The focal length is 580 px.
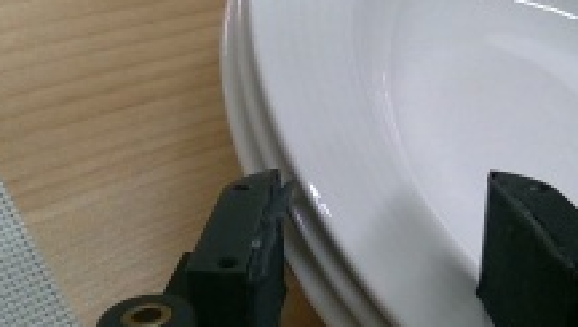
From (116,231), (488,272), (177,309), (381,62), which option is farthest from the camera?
(381,62)

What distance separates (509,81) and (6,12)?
154 millimetres

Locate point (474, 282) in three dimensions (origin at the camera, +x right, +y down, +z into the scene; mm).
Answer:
(32, 21, 98)

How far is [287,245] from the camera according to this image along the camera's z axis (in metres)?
0.097

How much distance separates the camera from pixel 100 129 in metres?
0.153

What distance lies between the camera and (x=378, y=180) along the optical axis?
0.338 ft

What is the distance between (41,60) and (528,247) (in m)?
0.133

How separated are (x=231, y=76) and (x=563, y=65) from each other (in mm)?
143

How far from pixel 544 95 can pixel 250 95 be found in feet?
0.433

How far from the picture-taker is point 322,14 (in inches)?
4.93

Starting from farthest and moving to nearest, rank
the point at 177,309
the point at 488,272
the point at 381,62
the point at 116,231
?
the point at 381,62 > the point at 116,231 > the point at 488,272 > the point at 177,309

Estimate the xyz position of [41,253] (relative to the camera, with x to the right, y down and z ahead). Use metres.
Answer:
(-0.054, 0.020, 0.130)

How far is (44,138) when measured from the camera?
0.146 m

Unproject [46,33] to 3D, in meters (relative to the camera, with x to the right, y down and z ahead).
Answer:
(-0.065, -0.035, 0.164)

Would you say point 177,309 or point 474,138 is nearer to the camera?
point 177,309

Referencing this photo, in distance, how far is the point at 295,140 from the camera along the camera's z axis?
0.099m

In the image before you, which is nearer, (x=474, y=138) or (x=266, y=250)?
(x=266, y=250)

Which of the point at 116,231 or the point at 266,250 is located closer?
the point at 266,250

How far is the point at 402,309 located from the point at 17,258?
3.35 inches

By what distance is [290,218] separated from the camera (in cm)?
9.7

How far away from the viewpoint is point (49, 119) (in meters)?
0.149

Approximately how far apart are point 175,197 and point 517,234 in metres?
0.092

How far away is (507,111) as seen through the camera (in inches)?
7.25
